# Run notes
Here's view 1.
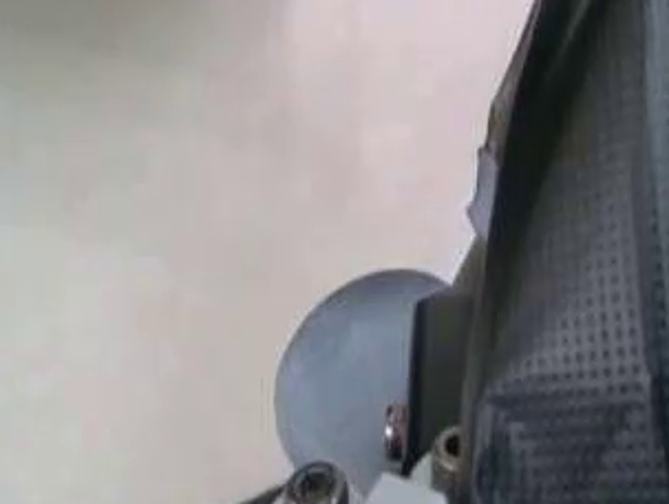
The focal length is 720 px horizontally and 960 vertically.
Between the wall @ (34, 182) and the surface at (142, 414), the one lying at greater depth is the surface at (142, 414).
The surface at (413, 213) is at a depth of 22 inches.
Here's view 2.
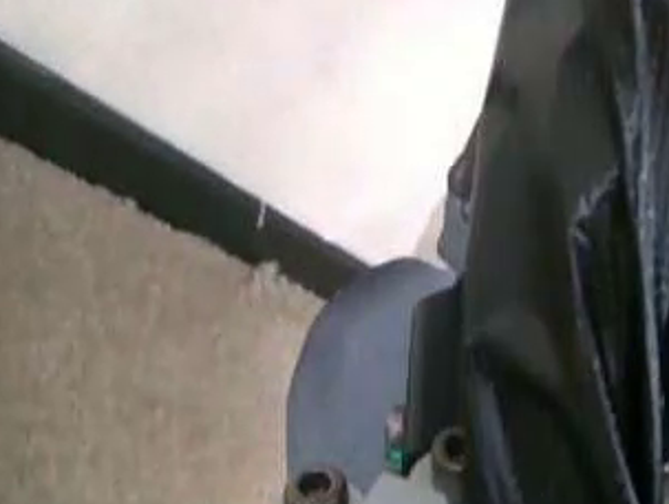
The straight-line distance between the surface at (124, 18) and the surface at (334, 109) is 6 inches.
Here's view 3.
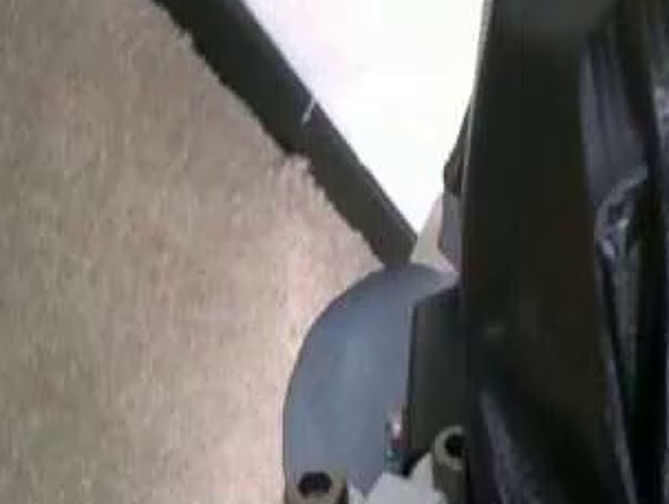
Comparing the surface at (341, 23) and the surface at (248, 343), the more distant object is the surface at (248, 343).
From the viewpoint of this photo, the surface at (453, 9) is 18 inches away.
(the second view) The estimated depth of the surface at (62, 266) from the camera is 19 inches.
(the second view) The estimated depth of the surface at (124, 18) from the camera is 17 inches.
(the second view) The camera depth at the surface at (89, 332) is 19 inches.
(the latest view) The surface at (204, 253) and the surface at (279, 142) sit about 4 inches from each other.
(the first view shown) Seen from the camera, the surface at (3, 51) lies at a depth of 15 inches.
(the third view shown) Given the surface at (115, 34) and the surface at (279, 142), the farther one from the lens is the surface at (279, 142).
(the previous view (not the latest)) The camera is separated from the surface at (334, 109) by 20 inches.
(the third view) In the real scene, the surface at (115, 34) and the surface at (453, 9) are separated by 8 inches, point to point.
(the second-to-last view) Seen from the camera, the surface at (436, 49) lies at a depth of 19 inches.
